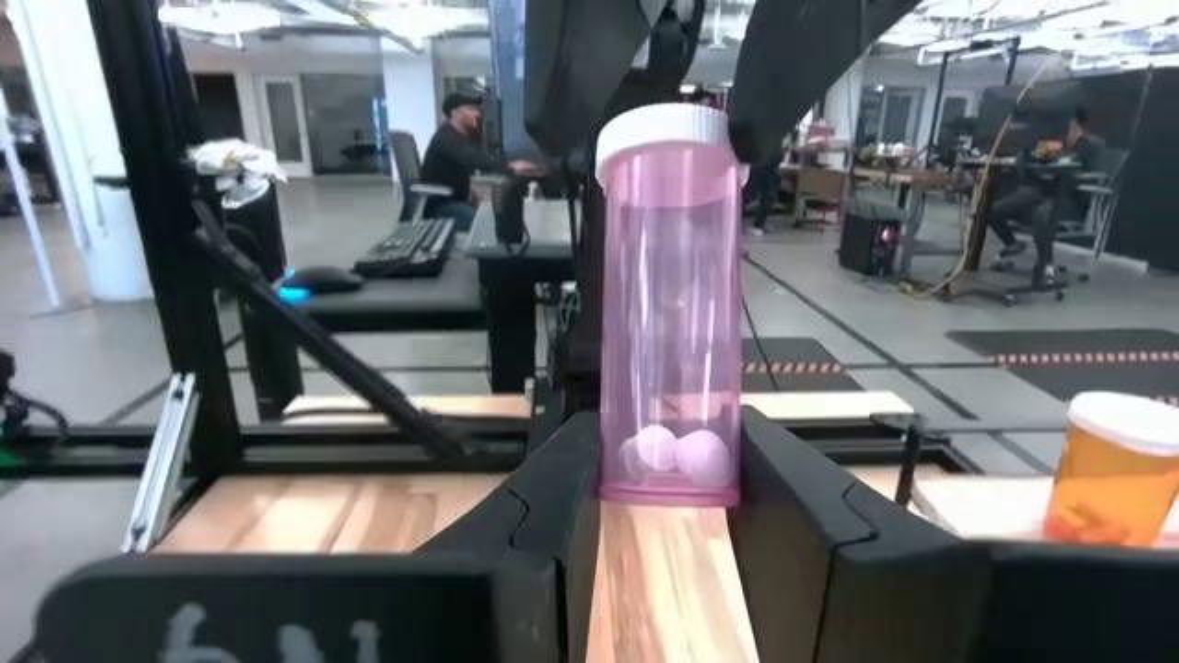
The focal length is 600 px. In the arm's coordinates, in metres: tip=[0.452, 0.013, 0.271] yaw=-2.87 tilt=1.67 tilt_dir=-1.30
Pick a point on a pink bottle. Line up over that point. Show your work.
Pink bottle: pixel (669, 168)
Where the gripper would land: (656, 435)
Error right in the image ~ 0.000 m
Error up in the image ~ -0.003 m
Image right, in the arm's axes = (cos(yaw), sin(yaw)) = (cos(-2.87), sin(-2.87)) = (-0.963, -0.268)
Image up, in the arm's axes = (-sin(yaw), cos(yaw)) = (0.268, -0.963)
Move = error right * image right + error up * image up = 0.000 * (-0.963, -0.268) + (-0.003) * (0.268, -0.963) = (-0.001, 0.003) m
New position = tip + move = (0.452, 0.013) + (-0.001, 0.003) = (0.451, 0.016) m
Distance to move = sqrt((-0.001)**2 + 0.003**2) = 0.003 m
Lined up to begin with (within 0.02 m)? 0.003 < 0.02, so yes
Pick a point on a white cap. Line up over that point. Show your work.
White cap: pixel (660, 122)
Where the gripper would land: (656, 435)
Error right in the image ~ -0.001 m
Error up in the image ~ 0.000 m
Image right, in the arm's axes = (cos(yaw), sin(yaw)) = (cos(-2.87), sin(-2.87)) = (-0.963, -0.268)
Image up, in the arm's axes = (-sin(yaw), cos(yaw)) = (0.268, -0.963)
Move = error right * image right + error up * image up = -0.001 * (-0.963, -0.268) + 0.000 * (0.268, -0.963) = (0.001, 0.000) m
New position = tip + move = (0.452, 0.013) + (0.001, 0.000) = (0.453, 0.013) m
Distance to move = sqrt(0.001**2 + 0.000**2) = 0.001 m
Lined up to begin with (within 0.02 m)? 0.001 < 0.02, so yes
